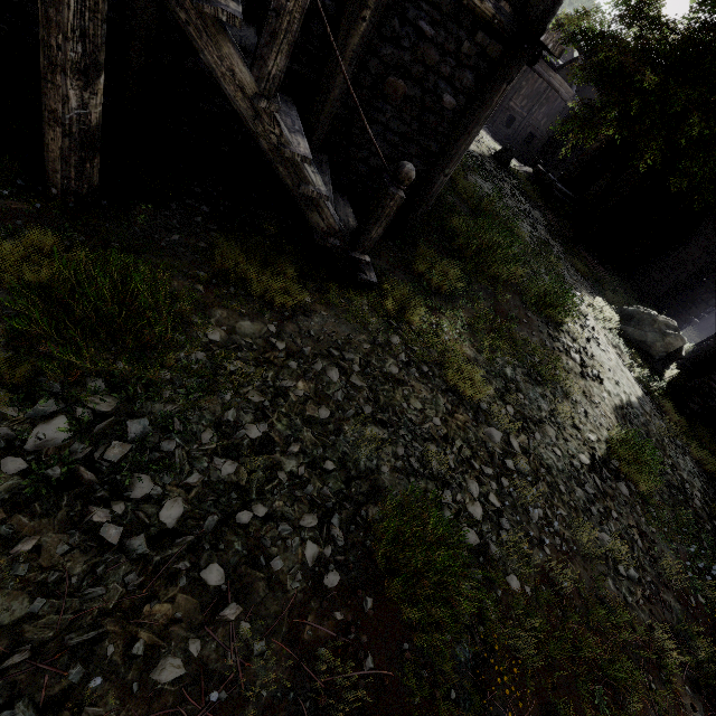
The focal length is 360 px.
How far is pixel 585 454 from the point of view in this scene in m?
6.10

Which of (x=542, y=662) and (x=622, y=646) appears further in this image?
(x=622, y=646)

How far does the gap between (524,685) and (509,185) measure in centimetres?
1760

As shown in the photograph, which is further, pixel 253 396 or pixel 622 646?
pixel 622 646

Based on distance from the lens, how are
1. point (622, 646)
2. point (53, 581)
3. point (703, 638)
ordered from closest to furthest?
point (53, 581) < point (622, 646) < point (703, 638)

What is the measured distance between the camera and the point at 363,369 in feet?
15.1

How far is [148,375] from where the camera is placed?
120 inches

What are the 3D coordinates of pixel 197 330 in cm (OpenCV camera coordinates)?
(-164, -28, 366)

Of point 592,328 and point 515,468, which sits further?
point 592,328

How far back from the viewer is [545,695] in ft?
10.3

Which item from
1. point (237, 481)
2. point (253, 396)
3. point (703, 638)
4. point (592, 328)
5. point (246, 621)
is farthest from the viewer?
point (592, 328)

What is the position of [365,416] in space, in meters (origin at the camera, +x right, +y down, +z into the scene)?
(0.08, 0.68, 4.12)

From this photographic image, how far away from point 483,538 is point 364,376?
2245 mm

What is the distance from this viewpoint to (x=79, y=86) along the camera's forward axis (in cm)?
319

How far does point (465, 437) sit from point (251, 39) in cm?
567

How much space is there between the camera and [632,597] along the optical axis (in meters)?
4.46

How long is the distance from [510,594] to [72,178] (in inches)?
243

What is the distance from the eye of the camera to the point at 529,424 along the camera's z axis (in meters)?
5.80

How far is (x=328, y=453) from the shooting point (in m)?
3.57

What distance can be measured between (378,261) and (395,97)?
2.54 meters

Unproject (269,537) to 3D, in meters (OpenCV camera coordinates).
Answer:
(-0.70, 1.41, 2.81)

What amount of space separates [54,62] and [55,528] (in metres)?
3.74

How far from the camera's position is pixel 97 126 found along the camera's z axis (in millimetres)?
3533
